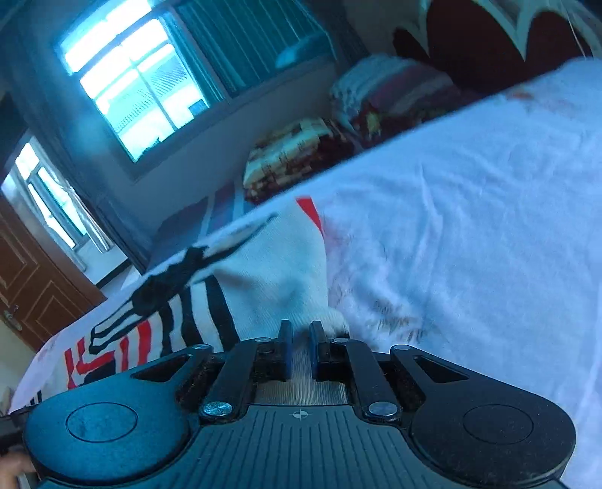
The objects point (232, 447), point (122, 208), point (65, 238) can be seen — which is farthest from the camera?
point (65, 238)

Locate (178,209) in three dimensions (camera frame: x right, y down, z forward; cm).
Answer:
(-84.1, -35.2, 176.3)

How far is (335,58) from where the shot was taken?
1397 millimetres

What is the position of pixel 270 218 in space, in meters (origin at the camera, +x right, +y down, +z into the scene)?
(-0.037, -0.052, 0.337)

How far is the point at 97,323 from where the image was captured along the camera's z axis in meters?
0.434

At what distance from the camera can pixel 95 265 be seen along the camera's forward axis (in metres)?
3.131

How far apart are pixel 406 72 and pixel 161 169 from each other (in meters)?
1.549

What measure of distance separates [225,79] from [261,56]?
316mm

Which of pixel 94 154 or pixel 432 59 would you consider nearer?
pixel 432 59

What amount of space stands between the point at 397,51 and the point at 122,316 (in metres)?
1.976

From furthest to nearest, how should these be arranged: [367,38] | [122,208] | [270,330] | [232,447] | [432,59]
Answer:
1. [122,208]
2. [367,38]
3. [432,59]
4. [270,330]
5. [232,447]

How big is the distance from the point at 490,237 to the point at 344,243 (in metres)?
0.136

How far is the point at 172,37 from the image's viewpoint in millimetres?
1238

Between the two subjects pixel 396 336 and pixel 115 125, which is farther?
pixel 115 125

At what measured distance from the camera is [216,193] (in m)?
1.684

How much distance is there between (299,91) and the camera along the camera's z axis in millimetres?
1511

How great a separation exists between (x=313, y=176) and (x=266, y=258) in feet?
3.072

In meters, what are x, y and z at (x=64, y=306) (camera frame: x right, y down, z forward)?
(-1.936, 0.374, 1.651)

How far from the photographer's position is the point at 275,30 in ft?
4.655

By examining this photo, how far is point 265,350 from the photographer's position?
0.096 m

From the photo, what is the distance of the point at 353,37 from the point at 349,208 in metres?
1.694

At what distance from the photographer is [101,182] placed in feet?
4.866
